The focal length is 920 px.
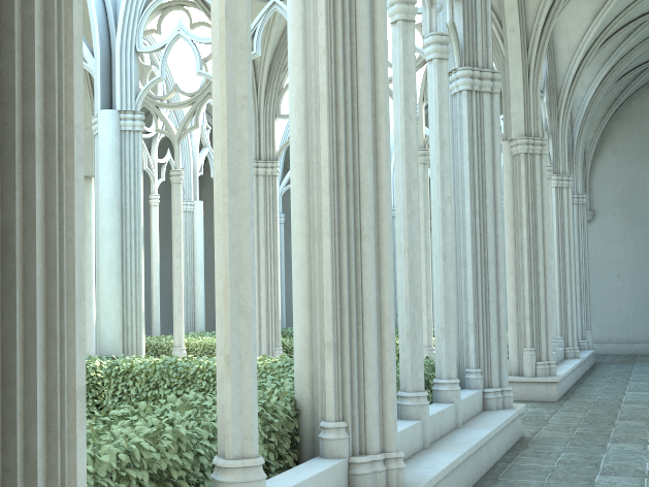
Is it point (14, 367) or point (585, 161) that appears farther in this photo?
point (585, 161)

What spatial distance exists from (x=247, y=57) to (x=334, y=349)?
200 cm

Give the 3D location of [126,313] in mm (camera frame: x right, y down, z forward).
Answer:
(-2536, 892, 11583)

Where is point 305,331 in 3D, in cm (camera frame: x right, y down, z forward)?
(-12, 56, 583)

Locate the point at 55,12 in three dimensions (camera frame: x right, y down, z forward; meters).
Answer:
(-0.76, -0.65, 2.57)

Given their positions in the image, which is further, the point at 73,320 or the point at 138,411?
the point at 138,411

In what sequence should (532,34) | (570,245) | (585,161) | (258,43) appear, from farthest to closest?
1. (585,161)
2. (570,245)
3. (532,34)
4. (258,43)

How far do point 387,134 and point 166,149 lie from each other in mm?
24278

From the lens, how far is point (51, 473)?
2487 millimetres

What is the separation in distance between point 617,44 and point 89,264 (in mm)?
12704

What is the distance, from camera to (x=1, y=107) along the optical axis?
8.27 feet

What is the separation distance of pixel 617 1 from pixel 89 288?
1135 cm

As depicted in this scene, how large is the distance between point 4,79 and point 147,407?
3520mm

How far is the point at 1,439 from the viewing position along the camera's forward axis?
246 cm

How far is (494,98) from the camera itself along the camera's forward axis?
33.6 ft

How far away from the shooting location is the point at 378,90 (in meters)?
5.85

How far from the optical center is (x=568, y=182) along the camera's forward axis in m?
18.9

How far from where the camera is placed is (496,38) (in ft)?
48.9

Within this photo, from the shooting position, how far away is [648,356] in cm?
2487

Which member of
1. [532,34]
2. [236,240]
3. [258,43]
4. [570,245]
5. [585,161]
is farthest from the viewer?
[585,161]

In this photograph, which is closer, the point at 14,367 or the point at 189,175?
the point at 14,367

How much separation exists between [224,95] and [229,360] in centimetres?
125

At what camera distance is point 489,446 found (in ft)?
27.6
